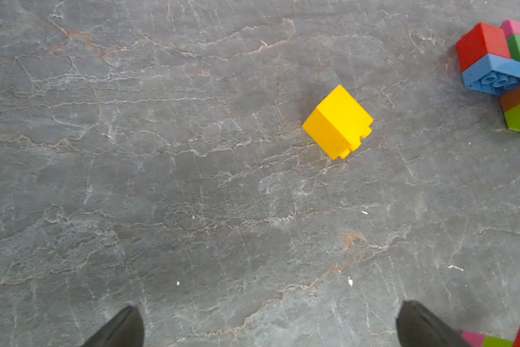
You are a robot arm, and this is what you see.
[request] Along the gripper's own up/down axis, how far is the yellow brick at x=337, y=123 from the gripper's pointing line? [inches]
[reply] up: 0.7
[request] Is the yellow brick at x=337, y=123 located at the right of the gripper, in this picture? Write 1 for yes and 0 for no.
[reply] 1
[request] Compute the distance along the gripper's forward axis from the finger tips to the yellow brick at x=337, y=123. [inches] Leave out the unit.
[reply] 5.5
